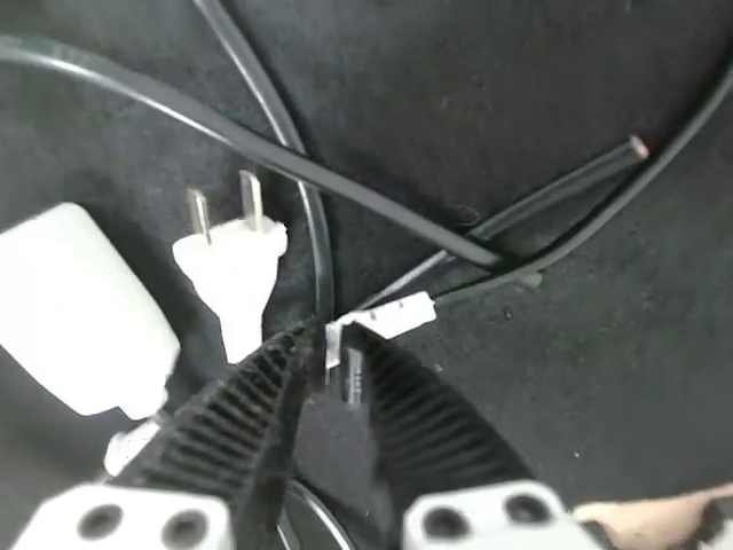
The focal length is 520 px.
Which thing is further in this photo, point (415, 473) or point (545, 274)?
point (545, 274)

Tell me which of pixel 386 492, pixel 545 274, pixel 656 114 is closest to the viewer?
pixel 386 492

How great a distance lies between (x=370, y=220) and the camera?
122 mm

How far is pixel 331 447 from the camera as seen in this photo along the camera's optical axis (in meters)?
0.162

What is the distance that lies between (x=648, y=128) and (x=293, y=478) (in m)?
0.140

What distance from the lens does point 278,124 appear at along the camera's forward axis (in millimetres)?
109

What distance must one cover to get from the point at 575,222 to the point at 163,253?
99mm

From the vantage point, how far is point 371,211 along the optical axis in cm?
11.6

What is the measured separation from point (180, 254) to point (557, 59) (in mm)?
89

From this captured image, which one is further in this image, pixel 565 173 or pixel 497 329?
pixel 497 329

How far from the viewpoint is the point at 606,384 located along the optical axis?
0.148m

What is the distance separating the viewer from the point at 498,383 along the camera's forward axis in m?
0.148

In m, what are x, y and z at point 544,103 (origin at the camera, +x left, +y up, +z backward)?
(-0.038, 0.034, -0.108)

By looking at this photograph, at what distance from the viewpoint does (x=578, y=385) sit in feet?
0.486

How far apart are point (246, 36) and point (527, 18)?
0.177 feet

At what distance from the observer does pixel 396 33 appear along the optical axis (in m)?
0.101

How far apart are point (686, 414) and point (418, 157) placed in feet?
0.373

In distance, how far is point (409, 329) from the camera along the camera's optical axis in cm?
13.8

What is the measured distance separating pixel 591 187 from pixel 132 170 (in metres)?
0.103

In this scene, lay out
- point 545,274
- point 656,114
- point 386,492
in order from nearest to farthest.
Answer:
1. point 386,492
2. point 656,114
3. point 545,274

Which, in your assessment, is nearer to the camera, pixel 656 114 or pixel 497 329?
pixel 656 114

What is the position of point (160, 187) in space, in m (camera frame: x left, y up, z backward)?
(0.045, 0.018, -0.118)

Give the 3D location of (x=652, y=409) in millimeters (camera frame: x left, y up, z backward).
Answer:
(-85, -41, -152)
